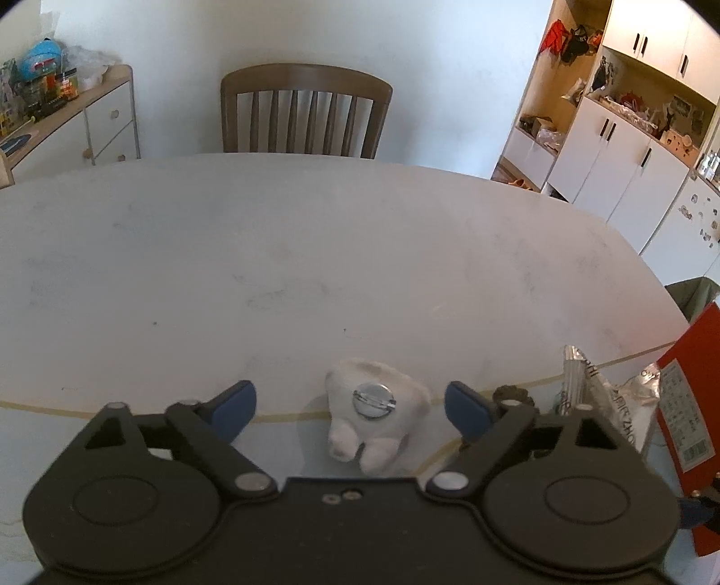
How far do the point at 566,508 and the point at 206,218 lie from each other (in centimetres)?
29.4

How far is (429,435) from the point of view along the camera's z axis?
17.0cm

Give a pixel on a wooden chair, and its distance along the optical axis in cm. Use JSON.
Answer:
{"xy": [306, 77], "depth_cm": 71.9}

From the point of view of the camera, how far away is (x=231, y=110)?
0.710 meters

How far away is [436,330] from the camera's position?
22.1 cm

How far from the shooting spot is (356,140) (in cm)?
89.7

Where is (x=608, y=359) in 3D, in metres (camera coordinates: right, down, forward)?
(0.225, 0.046, 0.233)

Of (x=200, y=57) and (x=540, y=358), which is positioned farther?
(x=200, y=57)

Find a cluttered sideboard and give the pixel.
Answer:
(67, 104)

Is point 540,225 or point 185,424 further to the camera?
point 540,225

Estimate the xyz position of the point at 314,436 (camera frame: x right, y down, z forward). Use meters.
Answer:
(-0.021, 0.065, 0.161)

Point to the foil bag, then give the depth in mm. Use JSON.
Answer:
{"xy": [594, 396], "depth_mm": 145}

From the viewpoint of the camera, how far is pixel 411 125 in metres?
0.991

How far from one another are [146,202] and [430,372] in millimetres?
288

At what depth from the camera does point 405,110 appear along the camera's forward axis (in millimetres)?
945

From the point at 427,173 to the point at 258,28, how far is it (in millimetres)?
749

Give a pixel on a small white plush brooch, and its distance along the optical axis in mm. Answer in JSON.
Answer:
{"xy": [373, 414], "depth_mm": 150}

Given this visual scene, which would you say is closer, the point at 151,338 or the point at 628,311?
the point at 151,338

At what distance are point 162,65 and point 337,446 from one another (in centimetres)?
105.9

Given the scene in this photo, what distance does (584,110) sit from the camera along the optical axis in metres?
1.643

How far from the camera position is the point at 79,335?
165mm
